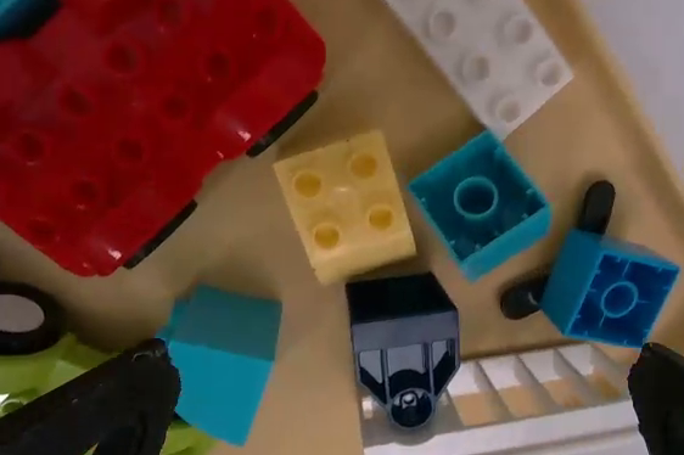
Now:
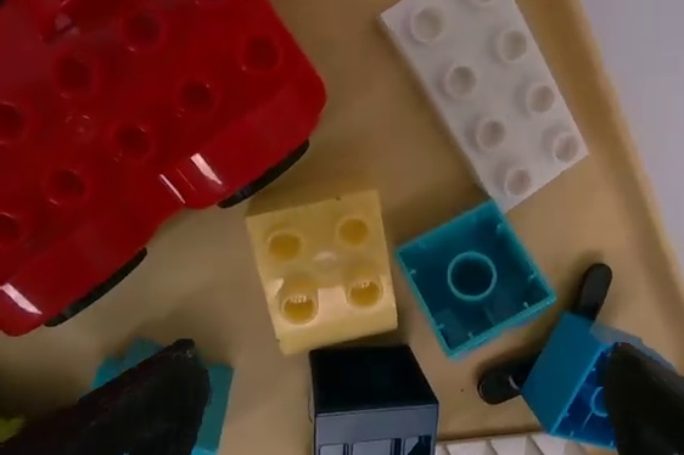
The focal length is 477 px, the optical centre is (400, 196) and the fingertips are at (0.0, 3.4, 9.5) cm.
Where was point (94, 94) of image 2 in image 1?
[139, 73]
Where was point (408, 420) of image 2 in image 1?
[432, 325]
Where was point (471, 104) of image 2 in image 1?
[455, 43]
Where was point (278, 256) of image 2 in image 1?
[303, 194]
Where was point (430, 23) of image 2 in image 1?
out of view
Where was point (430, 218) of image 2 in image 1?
[435, 153]
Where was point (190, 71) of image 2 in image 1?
[211, 43]
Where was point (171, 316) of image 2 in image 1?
[225, 260]
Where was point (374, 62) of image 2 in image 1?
[366, 17]
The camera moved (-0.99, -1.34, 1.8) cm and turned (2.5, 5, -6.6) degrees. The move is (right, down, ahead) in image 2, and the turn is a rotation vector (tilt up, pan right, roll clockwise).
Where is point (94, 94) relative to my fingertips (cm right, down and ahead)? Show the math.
In image 1: (139, 73)
Lens distortion: small
Corrected for the turn = (139, 73) rotated by (-2.5, -5, 6.6) degrees = (101, 56)
Parallax in y = 56 - 94 = -38 px
Pixels from centre = 56 - 196 = -140 px
Depth = (focal length × move down - pixels from centre × move ahead) / parallax = (477 × (-1.34) - (-140) × 1.8) / (-38) = (-639.18 - (-252)) / (-38) = -387.18 / (-38) = 10.2 cm
Right of the camera = (x - centre x) × depth / focal length = (94 - 400) × 10.2 / 477 = -6.5 cm
Down from the camera = (y - centre y) × depth / focal length = (94 - 196) × 10.2 / 477 = -2.2 cm
Offset = (right, down, depth) - fingertips = (-6.5, -2.2, 10.2) - (0.0, 3.4, 9.5) = (-6.5, -5.6, 0.7) cm
Between the fingers? no
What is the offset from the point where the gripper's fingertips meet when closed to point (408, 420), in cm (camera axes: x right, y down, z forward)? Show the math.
In image 1: (432, 325)
Lens distortion: small
Corrected for the turn = (432, 325) rotated by (-2.5, -5, 6.6) degrees = (374, 348)
Parallax in y = 348 - 420 = -72 px
Pixels from centre = 348 - 196 = 152 px
Depth = (focal length × move down - pixels from centre × move ahead) / parallax = (477 × (-1.34) - 152 × 1.8) / (-72) = (-639.18 - 273.6) / (-72) = -912.78 / (-72) = 12.7 cm
Right of the camera = (x - centre x) × depth / focal length = (408 - 400) × 12.7 / 477 = 0.2 cm
Down from the camera = (y - centre y) × depth / focal length = (420 - 196) × 12.7 / 477 = 6.0 cm
Offset = (right, down, depth) - fingertips = (0.2, 6.0, 12.7) - (0.0, 3.4, 9.5) = (0.2, 2.6, 3.2) cm
Between the fingers? no
